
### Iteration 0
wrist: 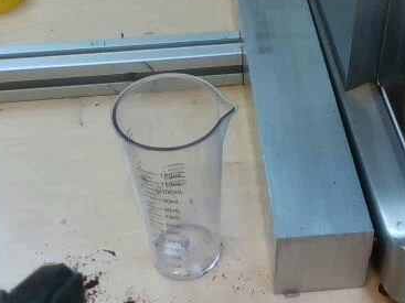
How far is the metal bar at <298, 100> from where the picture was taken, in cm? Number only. 41.5

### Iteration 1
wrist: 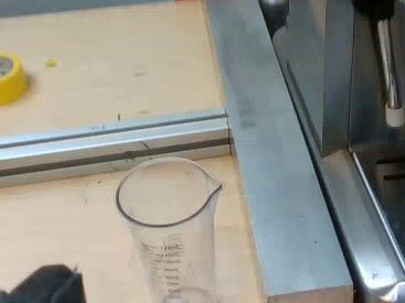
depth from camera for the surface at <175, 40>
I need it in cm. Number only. 70.5
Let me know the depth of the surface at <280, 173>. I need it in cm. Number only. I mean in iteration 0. 37.4
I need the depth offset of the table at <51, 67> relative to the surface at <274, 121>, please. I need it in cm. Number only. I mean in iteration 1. 18.5
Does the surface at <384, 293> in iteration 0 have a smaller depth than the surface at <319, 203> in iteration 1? yes
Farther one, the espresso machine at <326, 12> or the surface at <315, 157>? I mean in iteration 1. surface at <315, 157>
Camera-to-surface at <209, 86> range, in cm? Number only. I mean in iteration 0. 33.1
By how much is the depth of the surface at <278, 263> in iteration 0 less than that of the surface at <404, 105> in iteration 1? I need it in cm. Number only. 8.1
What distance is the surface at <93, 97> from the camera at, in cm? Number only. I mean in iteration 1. 64.2
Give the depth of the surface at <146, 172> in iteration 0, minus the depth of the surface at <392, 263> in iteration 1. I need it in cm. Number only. -6.3
